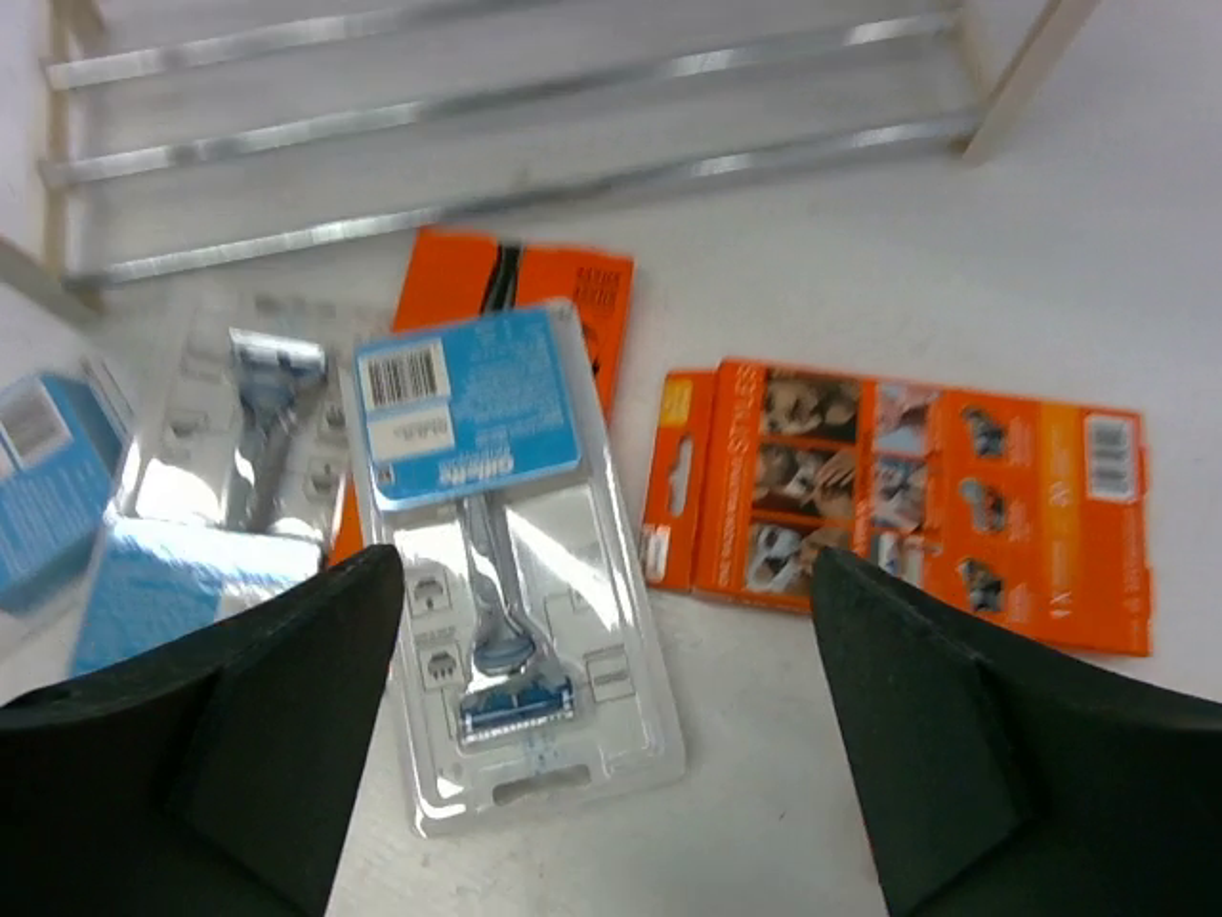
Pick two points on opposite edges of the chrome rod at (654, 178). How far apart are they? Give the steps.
True span ≈ 42.1 cm
Edge pixels: (68, 283), (977, 121)
Span in the image = √((977 - 68)² + (283 - 121)²) = 923 px
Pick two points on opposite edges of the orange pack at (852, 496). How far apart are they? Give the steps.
True span ≈ 19.3 cm
Edge pixels: (654, 471), (1145, 534)
Span in the image = √((1145 - 654)² + (534 - 471)²) = 495 px
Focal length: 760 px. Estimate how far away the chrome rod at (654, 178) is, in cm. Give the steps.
Distance = focal length × true span / span in the image = 760 × 42.1 / 923 = 34.7 cm
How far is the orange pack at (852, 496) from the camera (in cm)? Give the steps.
Distance = focal length × true span / span in the image = 760 × 19.3 / 495 = 29.6 cm
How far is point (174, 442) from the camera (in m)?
0.32
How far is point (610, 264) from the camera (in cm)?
33.3
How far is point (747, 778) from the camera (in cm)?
29.4
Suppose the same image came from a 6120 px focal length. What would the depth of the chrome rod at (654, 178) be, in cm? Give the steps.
Distance = focal length × true span / span in the image = 6120 × 42.1 / 923 = 279.1 cm
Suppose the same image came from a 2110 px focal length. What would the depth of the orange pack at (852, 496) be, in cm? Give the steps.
Distance = focal length × true span / span in the image = 2110 × 19.3 / 495 = 82.3 cm
